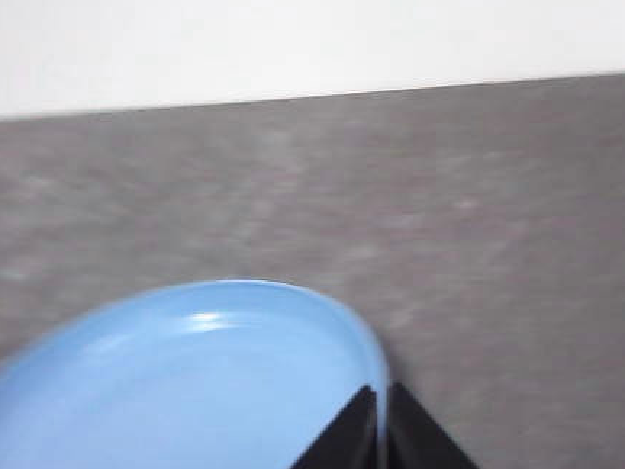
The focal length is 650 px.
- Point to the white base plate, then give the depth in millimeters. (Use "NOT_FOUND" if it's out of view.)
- NOT_FOUND
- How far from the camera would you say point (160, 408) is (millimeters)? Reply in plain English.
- It's about 335 mm away.
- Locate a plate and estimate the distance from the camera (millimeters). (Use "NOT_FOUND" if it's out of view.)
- (142, 446), 313 mm
